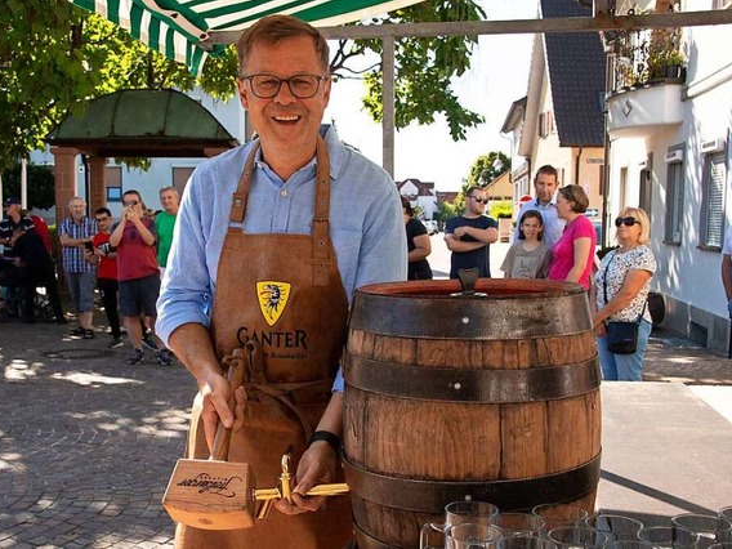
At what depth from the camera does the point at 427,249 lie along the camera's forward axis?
29.4ft

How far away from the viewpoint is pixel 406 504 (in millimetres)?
1583

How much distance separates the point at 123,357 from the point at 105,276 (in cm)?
123

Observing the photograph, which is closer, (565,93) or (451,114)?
(451,114)

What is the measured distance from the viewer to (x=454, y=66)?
10276 millimetres

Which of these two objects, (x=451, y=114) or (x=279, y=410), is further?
(x=451, y=114)

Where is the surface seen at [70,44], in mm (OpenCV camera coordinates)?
(-3898, -3031, 11692)

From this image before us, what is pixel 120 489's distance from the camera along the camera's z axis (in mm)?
5210

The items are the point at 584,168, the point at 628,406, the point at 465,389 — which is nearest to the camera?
the point at 465,389

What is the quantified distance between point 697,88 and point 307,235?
12.4m

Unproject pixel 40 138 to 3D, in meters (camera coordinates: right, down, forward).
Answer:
(-6.31, -2.63, 17.19)

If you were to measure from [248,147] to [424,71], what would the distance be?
520 inches

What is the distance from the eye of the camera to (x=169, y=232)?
31.2ft

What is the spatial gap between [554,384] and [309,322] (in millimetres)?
739

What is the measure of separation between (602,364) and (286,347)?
170 inches

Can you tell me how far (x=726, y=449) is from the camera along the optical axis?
299 cm

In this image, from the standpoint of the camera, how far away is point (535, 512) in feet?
4.93

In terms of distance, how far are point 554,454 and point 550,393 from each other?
106mm

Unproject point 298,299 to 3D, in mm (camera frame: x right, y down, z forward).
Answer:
(-161, 60, 2113)

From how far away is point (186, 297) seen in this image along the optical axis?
224 centimetres

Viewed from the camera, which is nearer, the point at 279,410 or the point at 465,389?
the point at 465,389

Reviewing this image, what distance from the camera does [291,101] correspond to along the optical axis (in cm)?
210

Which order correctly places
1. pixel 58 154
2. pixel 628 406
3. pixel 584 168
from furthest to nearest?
pixel 584 168 → pixel 58 154 → pixel 628 406
